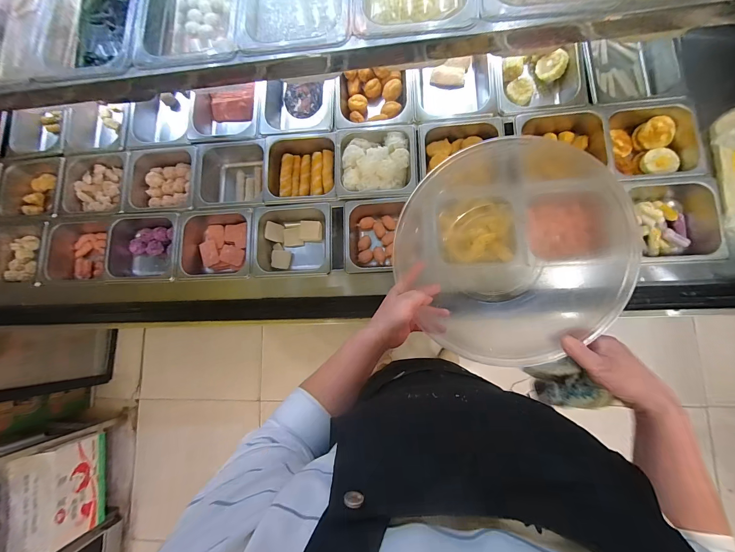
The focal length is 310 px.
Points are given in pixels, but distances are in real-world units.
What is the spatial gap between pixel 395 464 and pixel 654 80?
0.894m

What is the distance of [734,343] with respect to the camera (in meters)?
1.192

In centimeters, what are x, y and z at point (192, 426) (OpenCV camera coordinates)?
(-91.7, 78.6, 161.4)

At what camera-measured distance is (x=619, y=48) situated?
0.687 meters

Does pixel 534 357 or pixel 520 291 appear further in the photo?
pixel 520 291

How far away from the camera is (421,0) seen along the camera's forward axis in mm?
476

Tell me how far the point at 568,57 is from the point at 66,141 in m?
1.217

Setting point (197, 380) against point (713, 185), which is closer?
point (713, 185)

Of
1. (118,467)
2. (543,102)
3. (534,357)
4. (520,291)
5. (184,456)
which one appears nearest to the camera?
(534,357)

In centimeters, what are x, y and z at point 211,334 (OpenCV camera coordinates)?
(-84.1, 31.3, 166.1)

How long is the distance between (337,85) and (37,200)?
33.91 inches

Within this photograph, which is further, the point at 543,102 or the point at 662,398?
the point at 543,102

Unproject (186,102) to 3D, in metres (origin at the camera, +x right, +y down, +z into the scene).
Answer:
(-0.498, -0.479, 0.848)

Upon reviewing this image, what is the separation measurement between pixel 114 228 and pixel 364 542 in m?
0.843

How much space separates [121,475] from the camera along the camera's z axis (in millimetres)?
1405

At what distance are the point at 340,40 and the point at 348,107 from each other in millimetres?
296

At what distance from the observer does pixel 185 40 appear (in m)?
0.557

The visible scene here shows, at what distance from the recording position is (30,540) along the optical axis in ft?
3.471

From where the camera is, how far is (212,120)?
0.793 meters

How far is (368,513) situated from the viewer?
19.1 cm

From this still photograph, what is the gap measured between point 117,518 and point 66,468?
373mm

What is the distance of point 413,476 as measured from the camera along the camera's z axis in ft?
0.717

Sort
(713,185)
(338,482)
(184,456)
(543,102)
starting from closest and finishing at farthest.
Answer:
(338,482)
(713,185)
(543,102)
(184,456)
